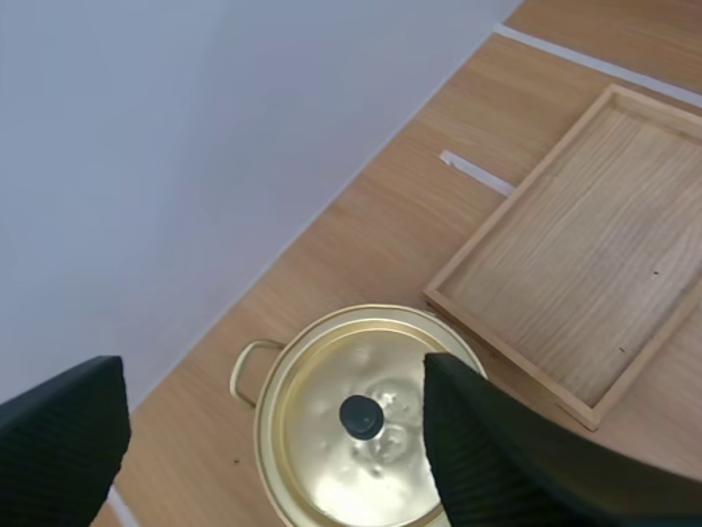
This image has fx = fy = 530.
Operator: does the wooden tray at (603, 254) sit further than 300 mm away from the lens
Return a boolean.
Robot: True
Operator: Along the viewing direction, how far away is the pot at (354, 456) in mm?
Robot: Around 351 mm.
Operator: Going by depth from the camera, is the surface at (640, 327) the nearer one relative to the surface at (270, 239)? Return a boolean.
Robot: True
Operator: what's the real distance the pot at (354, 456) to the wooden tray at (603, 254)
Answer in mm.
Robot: Around 254 mm.
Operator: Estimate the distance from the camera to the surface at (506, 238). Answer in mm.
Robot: Around 457 mm.
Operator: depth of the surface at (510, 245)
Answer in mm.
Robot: Around 453 mm.
